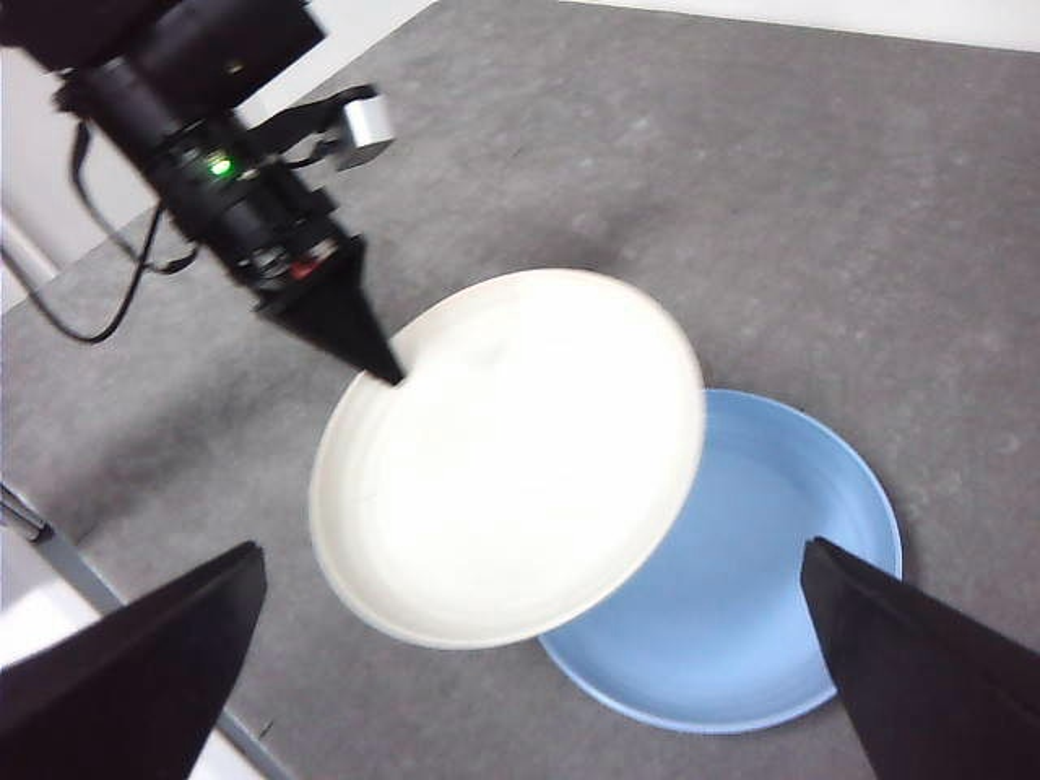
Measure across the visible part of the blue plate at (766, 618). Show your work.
Physical size ~ 18.5 cm
Opposite edges: (648, 723), (841, 440)
Size in pixels = sqrt((841 - 648)**2 + (723 - 440)**2) = 343 px
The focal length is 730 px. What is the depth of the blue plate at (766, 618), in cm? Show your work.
Distance = focal length * physical size / size in pixels = 730 * 18.5 / 343 = 39.4 cm
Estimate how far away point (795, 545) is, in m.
0.399
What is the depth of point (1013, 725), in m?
0.075
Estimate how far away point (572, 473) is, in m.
0.336
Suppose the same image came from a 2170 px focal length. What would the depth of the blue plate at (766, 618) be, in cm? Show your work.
Distance = focal length * physical size / size in pixels = 2170 * 18.5 / 343 = 117.0 cm
